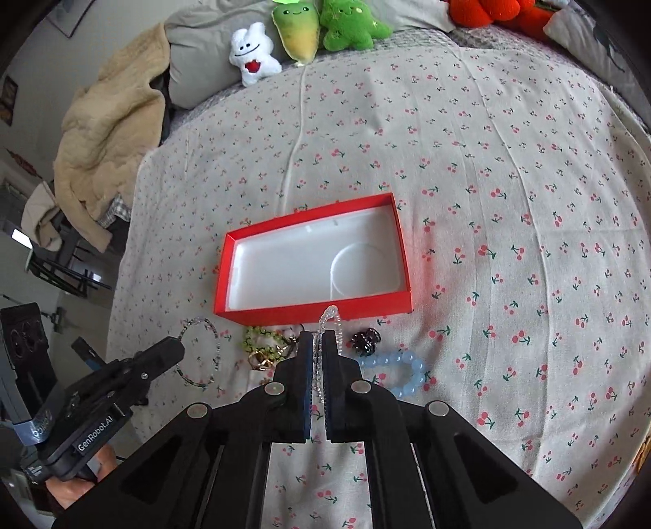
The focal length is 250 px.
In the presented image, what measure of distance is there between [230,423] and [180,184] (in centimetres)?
56.5

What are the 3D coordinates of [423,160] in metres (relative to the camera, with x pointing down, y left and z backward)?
(-0.134, -0.124, -0.255)

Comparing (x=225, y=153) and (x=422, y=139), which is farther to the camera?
(x=225, y=153)

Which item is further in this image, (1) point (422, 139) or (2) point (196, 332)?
(2) point (196, 332)

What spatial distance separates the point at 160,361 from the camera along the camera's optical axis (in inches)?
5.78

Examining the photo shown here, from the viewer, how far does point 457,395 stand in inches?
6.59

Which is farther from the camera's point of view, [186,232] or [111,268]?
[111,268]

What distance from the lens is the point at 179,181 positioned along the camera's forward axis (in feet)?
1.612

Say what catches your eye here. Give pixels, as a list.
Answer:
- clear bead bracelet (330, 313)
- green bead bracelet (261, 338)

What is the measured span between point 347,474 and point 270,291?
0.614ft

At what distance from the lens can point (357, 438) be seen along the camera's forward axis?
0.205 feet

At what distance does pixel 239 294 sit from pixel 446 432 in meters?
0.231

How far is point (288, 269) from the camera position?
241 millimetres

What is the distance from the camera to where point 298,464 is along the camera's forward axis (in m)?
0.186

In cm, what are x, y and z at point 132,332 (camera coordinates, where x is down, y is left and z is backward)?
(11.4, 36.5, -38.4)

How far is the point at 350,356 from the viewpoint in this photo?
0.732 ft

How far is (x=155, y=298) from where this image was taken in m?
0.372

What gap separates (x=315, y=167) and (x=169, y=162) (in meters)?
0.463
